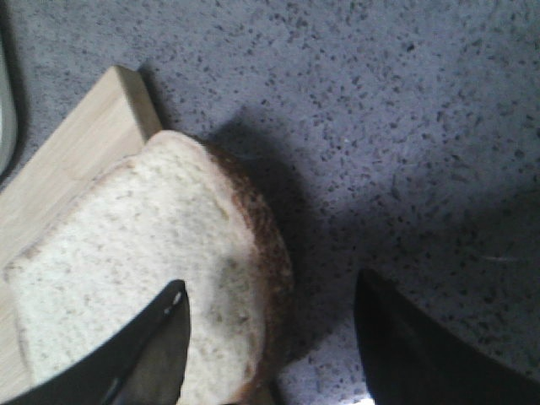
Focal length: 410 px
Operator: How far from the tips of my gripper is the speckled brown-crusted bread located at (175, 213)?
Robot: approximately 0.055 meters
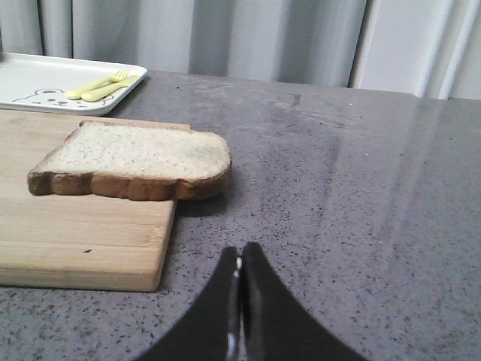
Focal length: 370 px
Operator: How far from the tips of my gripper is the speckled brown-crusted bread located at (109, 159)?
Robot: approximately 0.202 meters
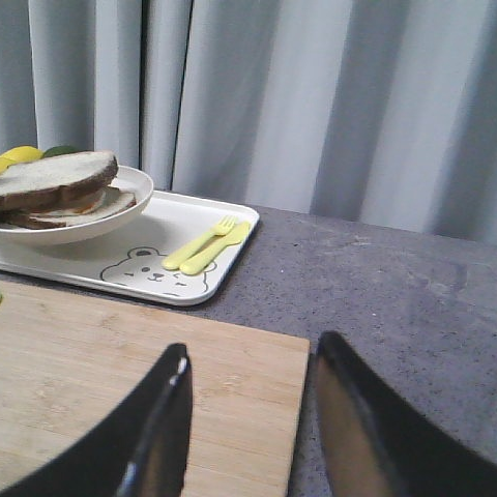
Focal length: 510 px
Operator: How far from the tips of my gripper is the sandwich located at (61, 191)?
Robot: approximately 0.443 meters
